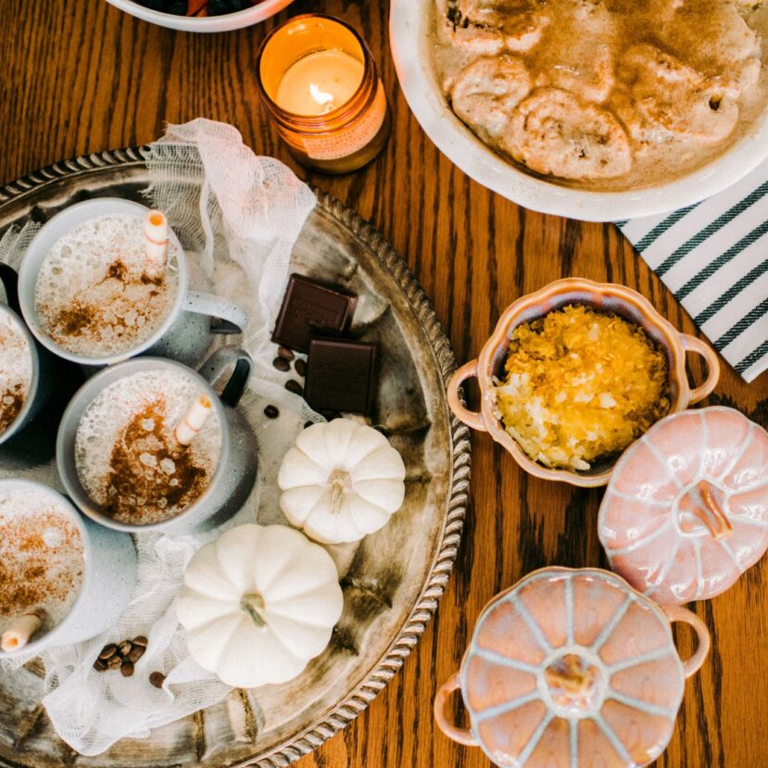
distance from camera to the scalloped ceramic bowl at 601,303? I need it in millimeters.
Answer:
587
Looking at this photo, what's the depth of the pink pumpkin lid at 693,504? I need it in millimeters.
Answer:
552
Judging from the image, how far is the pink pumpkin lid at 693,504 from the scalloped ceramic bowl at 601,303? I need it in millimeters.
Answer:
126
